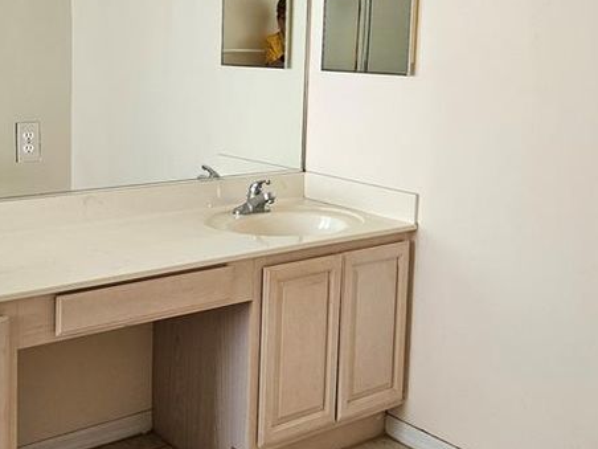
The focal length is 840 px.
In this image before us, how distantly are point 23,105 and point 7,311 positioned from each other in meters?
0.75

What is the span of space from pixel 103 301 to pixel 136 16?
104cm

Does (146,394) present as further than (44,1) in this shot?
Yes

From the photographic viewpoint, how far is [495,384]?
8.98 feet

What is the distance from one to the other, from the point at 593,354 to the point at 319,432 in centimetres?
90

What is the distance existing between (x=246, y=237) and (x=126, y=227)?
0.38 m

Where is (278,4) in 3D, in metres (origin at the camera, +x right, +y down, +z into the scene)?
(-0.07, -0.80, 3.03)

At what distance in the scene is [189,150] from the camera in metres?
2.87

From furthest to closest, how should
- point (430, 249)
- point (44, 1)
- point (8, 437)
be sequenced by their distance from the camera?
point (430, 249) → point (44, 1) → point (8, 437)

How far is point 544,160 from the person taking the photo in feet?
8.24

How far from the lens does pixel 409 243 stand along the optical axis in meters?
2.89

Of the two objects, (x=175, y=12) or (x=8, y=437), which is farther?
(x=175, y=12)

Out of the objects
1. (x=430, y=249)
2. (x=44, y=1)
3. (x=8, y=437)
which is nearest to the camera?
(x=8, y=437)

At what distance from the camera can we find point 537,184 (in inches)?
100

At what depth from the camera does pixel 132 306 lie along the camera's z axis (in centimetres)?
218

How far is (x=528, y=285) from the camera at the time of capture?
2610mm

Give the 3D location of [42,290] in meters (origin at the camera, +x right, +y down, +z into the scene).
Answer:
(-0.61, 0.16, 1.97)

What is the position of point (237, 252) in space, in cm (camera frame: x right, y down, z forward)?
(-18, 8, 241)

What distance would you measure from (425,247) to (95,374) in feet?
3.87

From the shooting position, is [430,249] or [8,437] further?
[430,249]

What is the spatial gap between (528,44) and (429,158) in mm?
501

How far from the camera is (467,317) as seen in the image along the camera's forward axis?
2.79m

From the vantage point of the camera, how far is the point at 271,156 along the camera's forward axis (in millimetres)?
3126
